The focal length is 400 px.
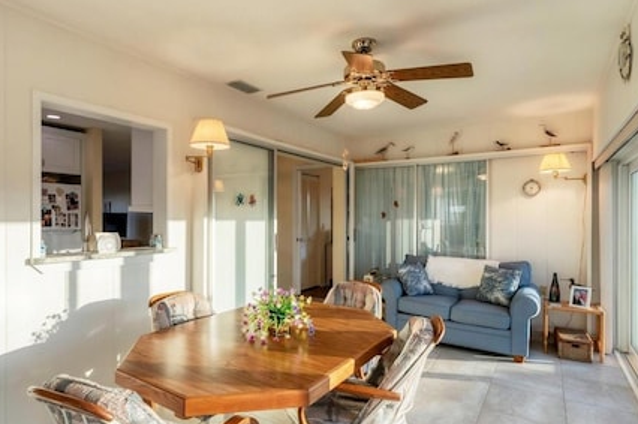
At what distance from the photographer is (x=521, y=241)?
4950 mm

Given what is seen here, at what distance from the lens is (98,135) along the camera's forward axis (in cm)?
436

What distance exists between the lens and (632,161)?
3.74m

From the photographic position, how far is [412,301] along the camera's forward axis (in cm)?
463

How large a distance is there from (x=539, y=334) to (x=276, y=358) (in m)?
4.13

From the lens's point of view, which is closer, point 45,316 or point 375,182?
point 45,316

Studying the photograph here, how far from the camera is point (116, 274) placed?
2769 millimetres

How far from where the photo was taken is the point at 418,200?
5.55m

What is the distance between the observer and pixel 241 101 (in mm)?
3933

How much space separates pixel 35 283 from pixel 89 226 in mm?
542

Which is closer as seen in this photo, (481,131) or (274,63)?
(274,63)

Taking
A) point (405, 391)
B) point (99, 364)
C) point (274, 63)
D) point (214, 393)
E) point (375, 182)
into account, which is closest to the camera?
point (214, 393)

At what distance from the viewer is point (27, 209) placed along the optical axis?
7.52 ft

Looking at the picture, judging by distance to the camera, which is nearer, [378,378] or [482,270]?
[378,378]

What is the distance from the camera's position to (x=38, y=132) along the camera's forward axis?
2.33 metres

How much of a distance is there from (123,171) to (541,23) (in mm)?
6733

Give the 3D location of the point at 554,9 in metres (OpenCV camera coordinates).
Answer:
(1.39, -1.19, 2.47)

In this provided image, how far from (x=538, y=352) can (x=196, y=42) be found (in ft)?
14.4

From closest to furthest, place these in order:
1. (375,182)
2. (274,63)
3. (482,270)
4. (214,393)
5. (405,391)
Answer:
(214,393) → (405,391) → (274,63) → (482,270) → (375,182)

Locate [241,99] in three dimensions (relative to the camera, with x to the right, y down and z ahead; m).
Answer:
(-0.77, -1.11, 3.93)

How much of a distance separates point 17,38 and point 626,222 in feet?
16.9

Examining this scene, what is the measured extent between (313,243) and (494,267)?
340 centimetres

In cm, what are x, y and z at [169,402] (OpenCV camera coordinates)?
(-56, 72, 146)
